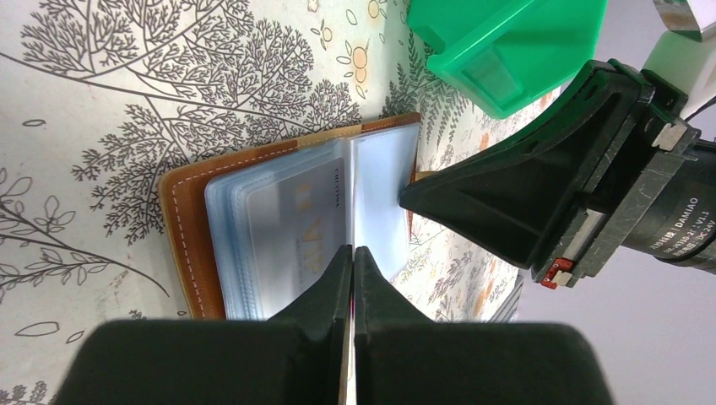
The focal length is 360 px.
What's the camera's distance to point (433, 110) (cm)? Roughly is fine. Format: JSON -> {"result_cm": 24}
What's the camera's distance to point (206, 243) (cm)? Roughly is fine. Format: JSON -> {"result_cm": 12}
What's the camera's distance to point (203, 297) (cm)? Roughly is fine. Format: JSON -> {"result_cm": 12}
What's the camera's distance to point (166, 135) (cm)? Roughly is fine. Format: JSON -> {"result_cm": 11}
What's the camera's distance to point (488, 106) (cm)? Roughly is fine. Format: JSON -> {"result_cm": 23}
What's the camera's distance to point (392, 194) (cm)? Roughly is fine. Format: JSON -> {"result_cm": 21}
